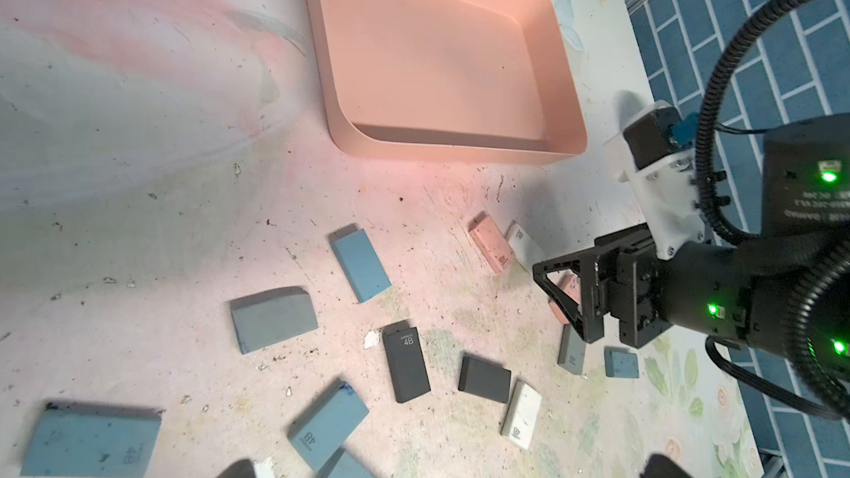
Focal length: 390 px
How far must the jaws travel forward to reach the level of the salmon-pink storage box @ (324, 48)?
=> 9.4 inches
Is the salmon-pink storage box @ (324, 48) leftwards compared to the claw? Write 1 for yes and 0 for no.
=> 1
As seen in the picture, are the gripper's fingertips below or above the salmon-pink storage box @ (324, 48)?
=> below
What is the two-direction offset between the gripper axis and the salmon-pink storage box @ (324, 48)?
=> 3.5 inches to the left / 3.0 inches up
